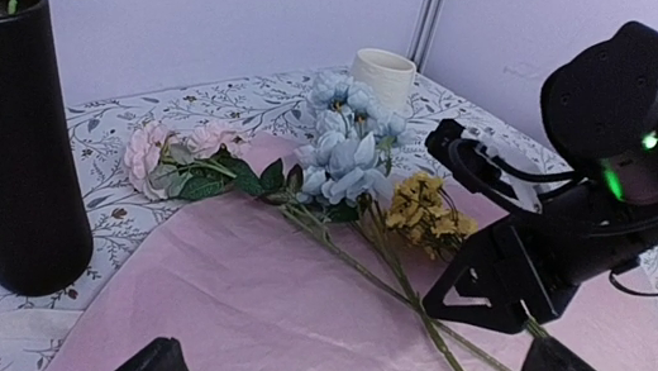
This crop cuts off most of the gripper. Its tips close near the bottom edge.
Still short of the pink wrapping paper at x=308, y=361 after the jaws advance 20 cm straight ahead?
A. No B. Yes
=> A. No
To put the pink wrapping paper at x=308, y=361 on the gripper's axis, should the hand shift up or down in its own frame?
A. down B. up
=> A. down
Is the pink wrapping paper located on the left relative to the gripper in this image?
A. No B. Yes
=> B. Yes
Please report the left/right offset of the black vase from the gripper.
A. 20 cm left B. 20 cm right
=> A. 20 cm left
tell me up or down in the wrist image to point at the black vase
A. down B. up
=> B. up
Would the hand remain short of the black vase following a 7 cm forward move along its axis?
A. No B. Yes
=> B. Yes
